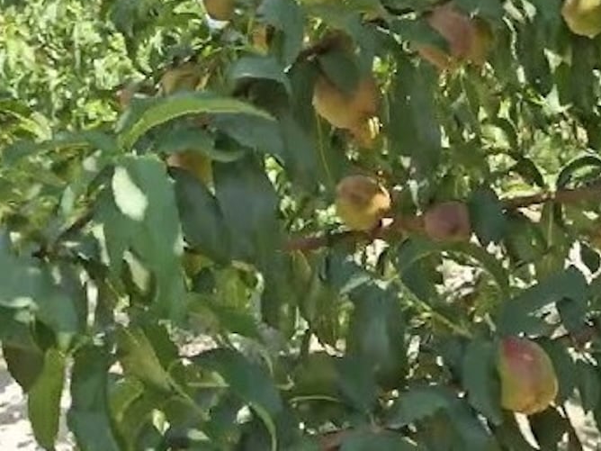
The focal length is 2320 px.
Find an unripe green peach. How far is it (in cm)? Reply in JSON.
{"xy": [345, 103], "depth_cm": 212.5}
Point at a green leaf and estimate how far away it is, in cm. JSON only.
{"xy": [158, 224], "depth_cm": 158.5}
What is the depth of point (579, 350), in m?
2.165
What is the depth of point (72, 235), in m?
1.708
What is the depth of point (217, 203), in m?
1.805
